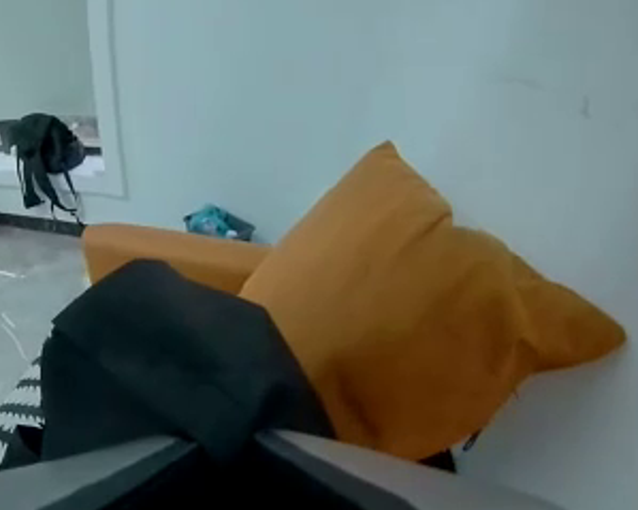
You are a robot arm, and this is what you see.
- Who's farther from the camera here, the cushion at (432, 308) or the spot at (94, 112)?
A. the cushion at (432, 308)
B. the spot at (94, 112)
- B.
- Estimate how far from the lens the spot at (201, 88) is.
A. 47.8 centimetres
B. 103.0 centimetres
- B.
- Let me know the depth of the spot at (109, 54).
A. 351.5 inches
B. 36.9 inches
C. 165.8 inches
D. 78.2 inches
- B.
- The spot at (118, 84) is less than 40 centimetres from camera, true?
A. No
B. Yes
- A.
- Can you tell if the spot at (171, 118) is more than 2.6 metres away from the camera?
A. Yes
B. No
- B.
